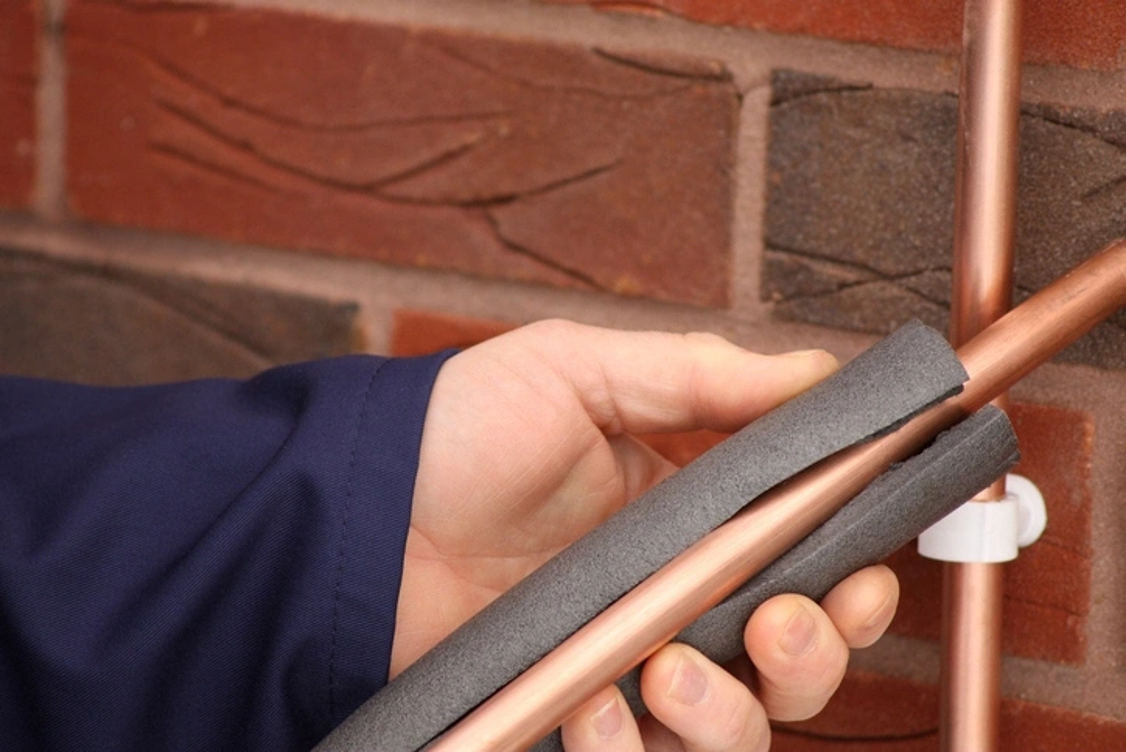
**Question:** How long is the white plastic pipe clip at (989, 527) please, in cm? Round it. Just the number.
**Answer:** 3

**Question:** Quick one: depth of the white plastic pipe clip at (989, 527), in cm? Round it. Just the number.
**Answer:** 52

